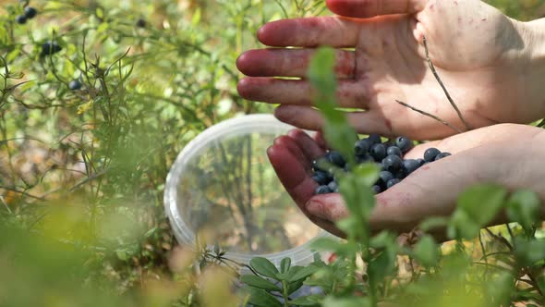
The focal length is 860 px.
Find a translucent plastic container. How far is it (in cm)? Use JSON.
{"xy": [236, 194], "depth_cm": 62.8}
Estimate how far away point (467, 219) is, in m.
0.280
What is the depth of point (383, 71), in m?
0.575
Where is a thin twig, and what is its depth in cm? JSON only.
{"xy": [443, 86], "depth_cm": 50.8}
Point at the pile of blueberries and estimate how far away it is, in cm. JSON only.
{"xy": [377, 156], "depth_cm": 53.2}
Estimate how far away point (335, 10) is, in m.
0.556
